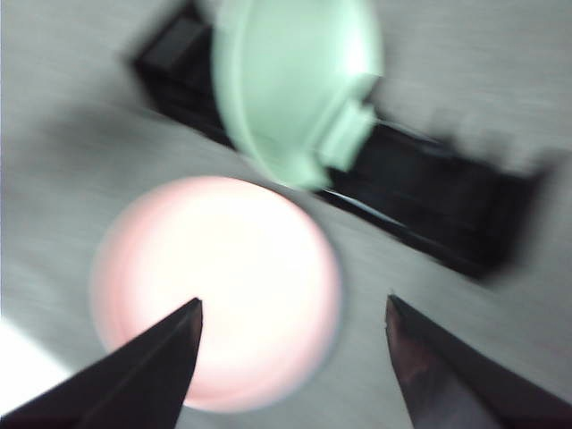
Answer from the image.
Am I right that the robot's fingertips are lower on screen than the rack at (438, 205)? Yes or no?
Yes.
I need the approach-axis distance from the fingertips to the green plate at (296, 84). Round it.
Roughly 28 cm ahead of the tips.
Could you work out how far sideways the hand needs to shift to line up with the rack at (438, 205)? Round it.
Estimate: 14 cm to the right.
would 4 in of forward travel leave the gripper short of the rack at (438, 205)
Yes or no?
yes
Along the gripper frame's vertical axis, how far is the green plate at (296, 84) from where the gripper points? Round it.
Move the gripper 5 cm up.
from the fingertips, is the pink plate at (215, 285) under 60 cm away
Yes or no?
yes
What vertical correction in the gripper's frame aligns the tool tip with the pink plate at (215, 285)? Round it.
Move the gripper 13 cm down.
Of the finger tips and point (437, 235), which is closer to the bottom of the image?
The finger tips are nearer the bottom of the image than point (437, 235).
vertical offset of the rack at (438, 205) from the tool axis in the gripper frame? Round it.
It's 6 cm down in the gripper's frame.
